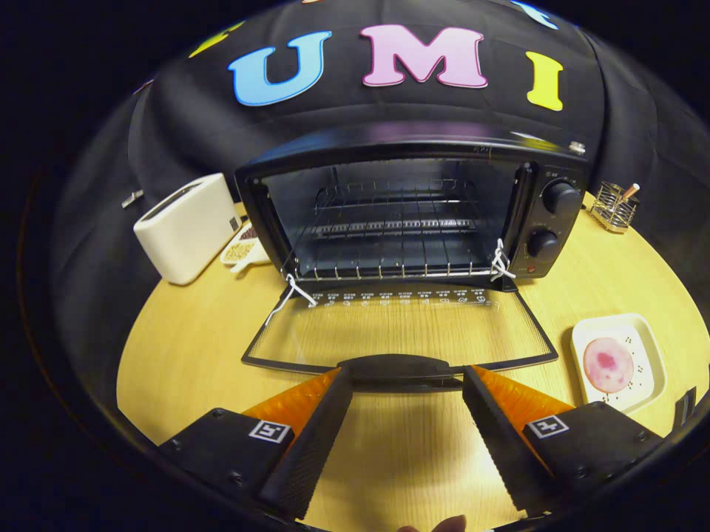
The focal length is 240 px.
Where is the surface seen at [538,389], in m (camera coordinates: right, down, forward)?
(0.171, 0.139, 0.155)

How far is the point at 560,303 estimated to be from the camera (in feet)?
0.731

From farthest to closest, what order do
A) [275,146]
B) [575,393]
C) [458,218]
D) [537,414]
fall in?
[275,146] > [458,218] > [575,393] > [537,414]

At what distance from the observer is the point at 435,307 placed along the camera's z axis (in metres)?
0.271

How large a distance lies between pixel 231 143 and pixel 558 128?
3.614ft

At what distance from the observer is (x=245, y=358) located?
0.862ft

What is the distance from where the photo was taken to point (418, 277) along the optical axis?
0.261 m

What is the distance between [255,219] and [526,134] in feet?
2.671

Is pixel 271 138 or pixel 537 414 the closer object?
pixel 537 414

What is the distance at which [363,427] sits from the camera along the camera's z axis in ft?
0.579

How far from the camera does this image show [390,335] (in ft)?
0.840

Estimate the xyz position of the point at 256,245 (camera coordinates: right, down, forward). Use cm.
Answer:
(-18.6, -4.4, 42.6)

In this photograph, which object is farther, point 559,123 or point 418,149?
point 559,123

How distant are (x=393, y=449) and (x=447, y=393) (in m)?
0.082

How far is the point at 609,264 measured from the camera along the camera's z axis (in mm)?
239

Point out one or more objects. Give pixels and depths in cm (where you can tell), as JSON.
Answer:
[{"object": "round wooden table", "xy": [174, 355]}, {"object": "black toaster oven", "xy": [552, 214], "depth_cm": 18.1}, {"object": "white pop-up toaster", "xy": [186, 227]}, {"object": "wire holder", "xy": [614, 207]}, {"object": "wire rack", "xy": [389, 251]}, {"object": "small cream plate", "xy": [644, 347]}]

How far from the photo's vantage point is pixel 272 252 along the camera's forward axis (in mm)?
273

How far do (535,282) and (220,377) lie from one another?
447 mm
